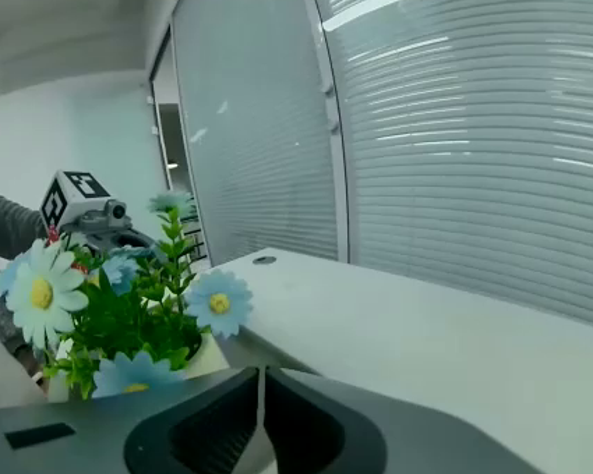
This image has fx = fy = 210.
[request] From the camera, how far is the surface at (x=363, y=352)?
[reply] 8.7 in.
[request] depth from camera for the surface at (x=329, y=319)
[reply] 11.4 in.
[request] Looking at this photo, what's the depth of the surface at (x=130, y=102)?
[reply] 63.8 in.
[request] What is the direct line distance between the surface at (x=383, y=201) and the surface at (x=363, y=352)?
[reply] 15.4 in.
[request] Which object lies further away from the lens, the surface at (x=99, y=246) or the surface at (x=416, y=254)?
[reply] The surface at (x=416, y=254).
